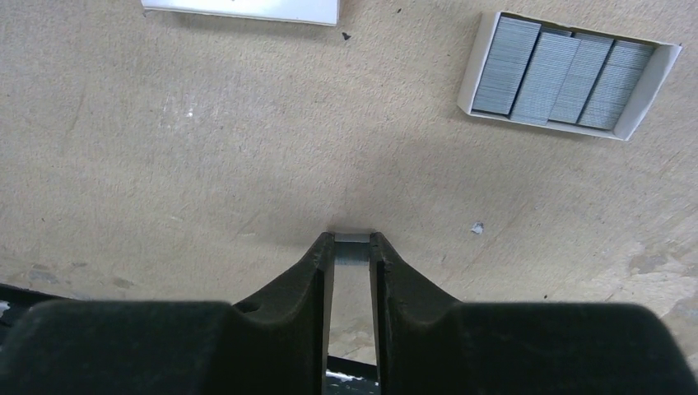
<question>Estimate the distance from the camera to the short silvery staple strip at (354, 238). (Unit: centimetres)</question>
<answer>roughly 15.1 cm</answer>
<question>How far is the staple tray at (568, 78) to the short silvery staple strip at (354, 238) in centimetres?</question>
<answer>roughly 9.5 cm</answer>
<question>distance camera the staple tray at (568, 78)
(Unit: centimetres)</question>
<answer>roughly 11.1 cm</answer>
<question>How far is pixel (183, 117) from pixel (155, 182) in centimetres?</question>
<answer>roughly 3.1 cm</answer>
